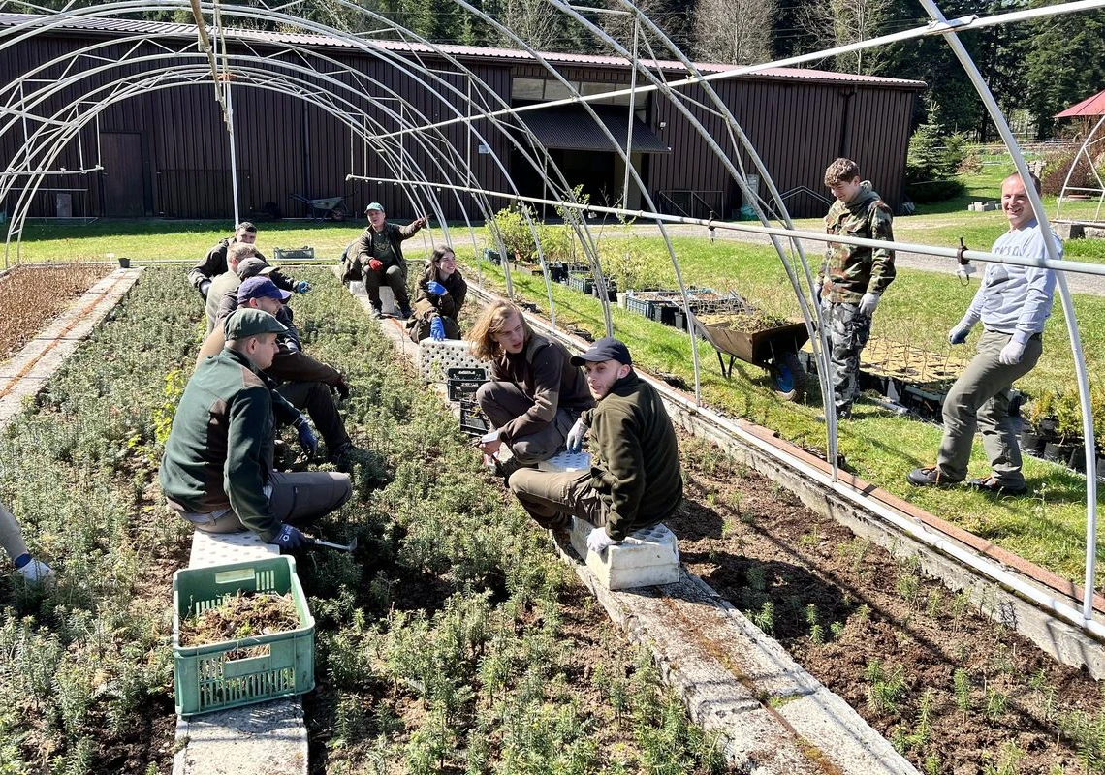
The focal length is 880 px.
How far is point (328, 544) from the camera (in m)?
4.59
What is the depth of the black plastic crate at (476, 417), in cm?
662.1
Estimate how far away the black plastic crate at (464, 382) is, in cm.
718.8
